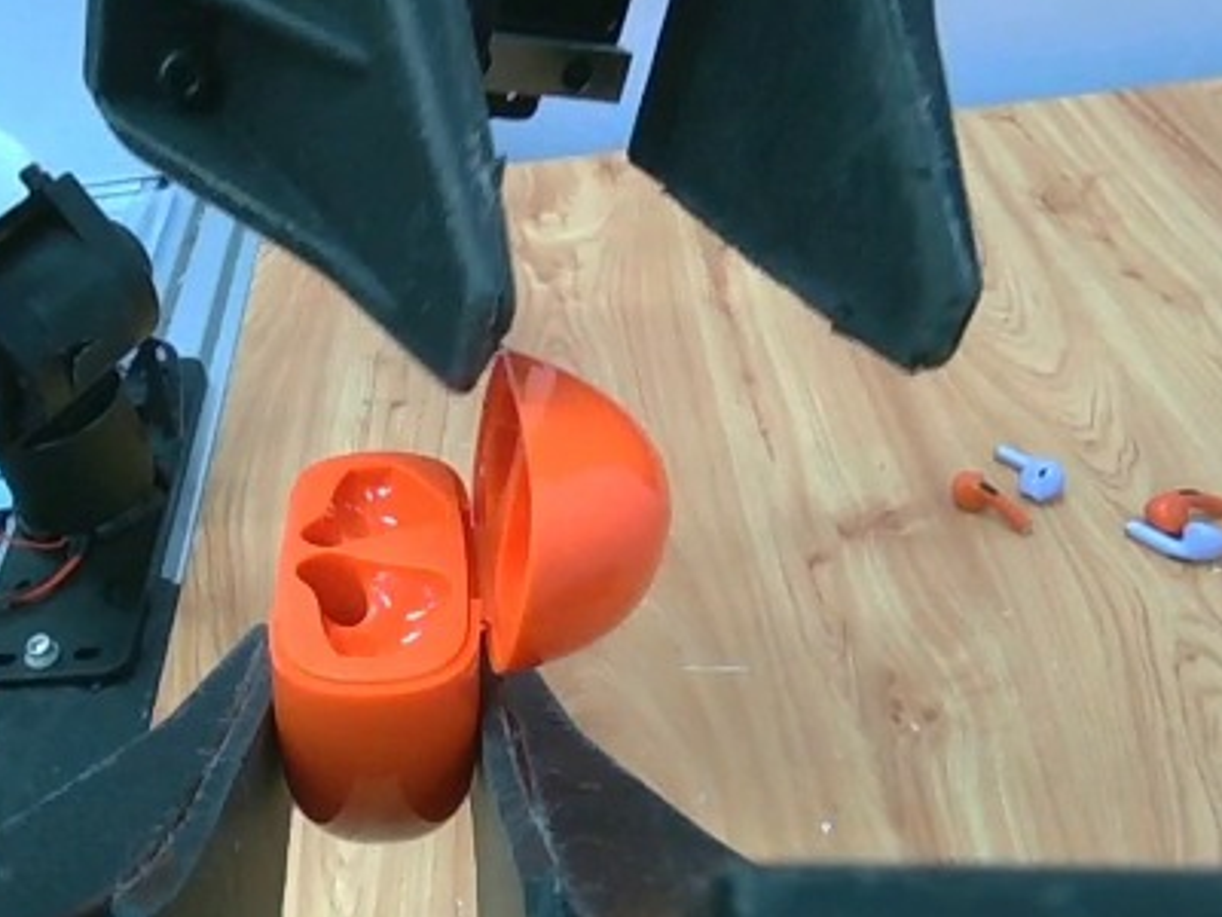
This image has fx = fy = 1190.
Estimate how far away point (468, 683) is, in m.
0.111
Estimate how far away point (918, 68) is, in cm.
14.6
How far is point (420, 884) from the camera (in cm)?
38.6
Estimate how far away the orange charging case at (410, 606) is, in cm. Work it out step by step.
Real span ≈ 4.6 cm
Endpoints: (284, 749), (597, 395)
Span in pixels = √((597 - 284)² + (749 - 395)²) = 473 px
Distance from the camera = focal length · real span / span in pixels = 1190 · 4.6 / 473 = 11.6 cm
